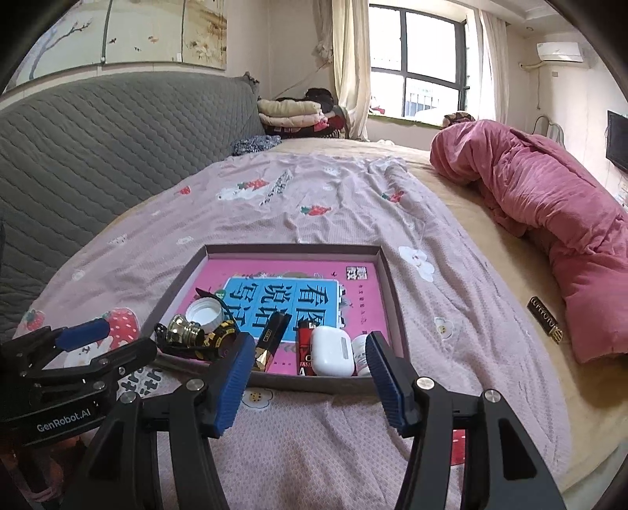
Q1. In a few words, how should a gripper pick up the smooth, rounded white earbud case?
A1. Grip its sides gently

Q2. Compute the norm of the vector from the white earbud case near 332,351 to the shallow box tray near 387,275. In cm, please.
A2. roughly 15.2 centimetres

Q3. How much more depth does the shallow box tray near 387,275 have than the white earbud case near 332,351, in cm?
A3. by 10.2 centimetres

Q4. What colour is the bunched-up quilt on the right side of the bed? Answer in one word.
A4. Pink

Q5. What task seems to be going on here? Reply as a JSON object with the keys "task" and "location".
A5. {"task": "handling small items in a shallow tray with grippers", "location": "on a bed"}

